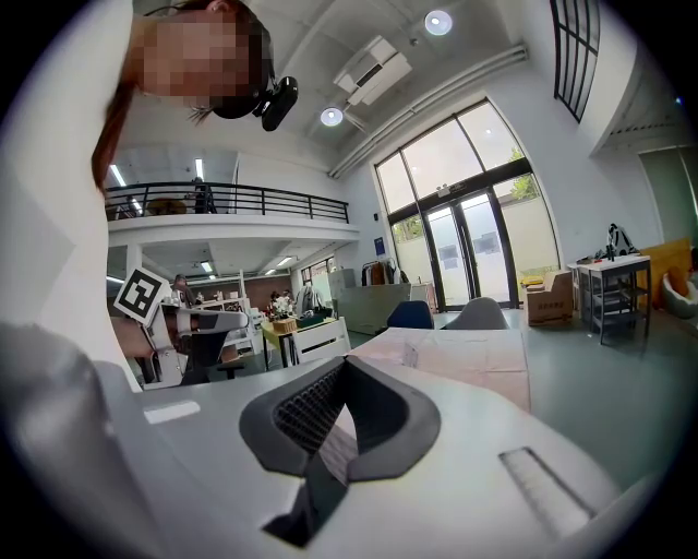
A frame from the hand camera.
Looking at this photo, what's the depth of the spot at x=392, y=301? Give it in m.

Its depth is about 3.10 m.

Work out how far the table seen at x=481, y=366 is from the camera's viewpoint. Give it in m.

0.40 m, roughly.

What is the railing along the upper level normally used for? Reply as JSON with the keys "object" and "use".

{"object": "railing", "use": "keeping people from falling off the upper level"}

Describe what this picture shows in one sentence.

A fisheye view over a black gripper shows a bright, high-ceilinged room with tables, chairs, tall glass doors and an upper level, with a person wearing headgear leaning in at the top left.

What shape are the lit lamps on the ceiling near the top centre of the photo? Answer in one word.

Round

